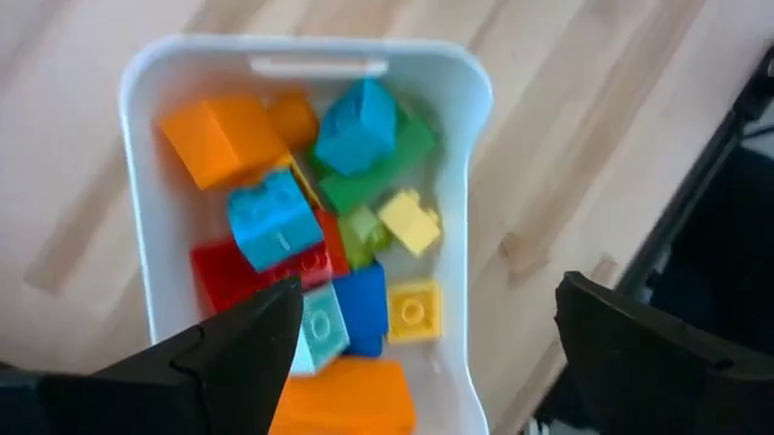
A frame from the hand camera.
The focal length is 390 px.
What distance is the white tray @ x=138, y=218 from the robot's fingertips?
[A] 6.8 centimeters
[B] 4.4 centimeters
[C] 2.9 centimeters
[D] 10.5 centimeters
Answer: [D]
